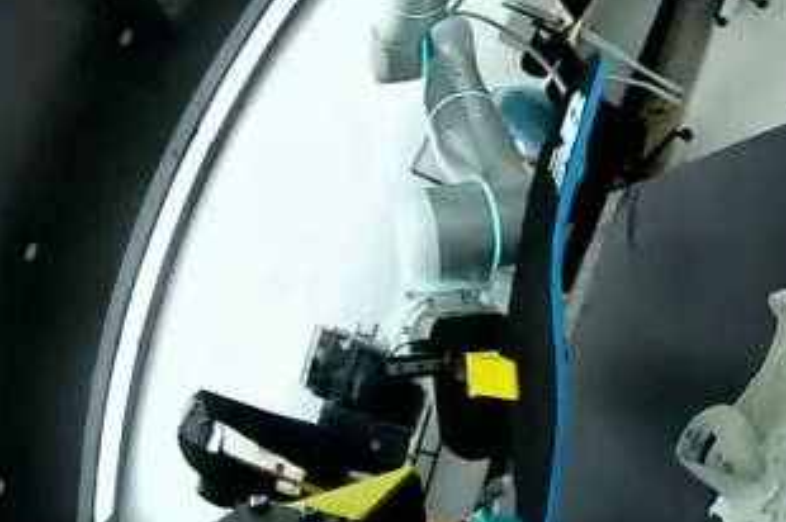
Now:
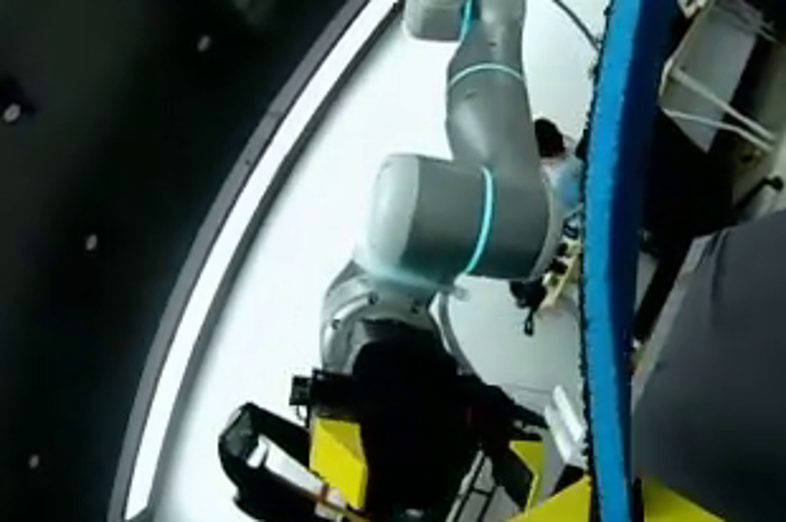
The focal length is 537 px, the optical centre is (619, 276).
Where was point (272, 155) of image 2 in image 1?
[200, 142]
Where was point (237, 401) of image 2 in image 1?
[190, 390]
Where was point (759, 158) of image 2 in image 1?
[669, 111]
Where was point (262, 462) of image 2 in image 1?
[220, 447]
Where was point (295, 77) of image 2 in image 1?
[217, 62]
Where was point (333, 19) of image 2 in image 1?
[251, 1]
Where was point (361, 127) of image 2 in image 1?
[282, 107]
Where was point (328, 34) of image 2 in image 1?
[247, 17]
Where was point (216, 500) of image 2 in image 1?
[176, 495]
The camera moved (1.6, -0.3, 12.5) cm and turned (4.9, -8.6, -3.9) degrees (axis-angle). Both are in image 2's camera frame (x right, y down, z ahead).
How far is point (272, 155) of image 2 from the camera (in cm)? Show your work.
Same point in image 1: (200, 142)
Lens distortion: too large to triangulate
Depth ≈ 246.8 cm
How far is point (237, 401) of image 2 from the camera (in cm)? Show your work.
Same point in image 1: (190, 390)
Lens distortion: too large to triangulate
Depth ≈ 255.1 cm
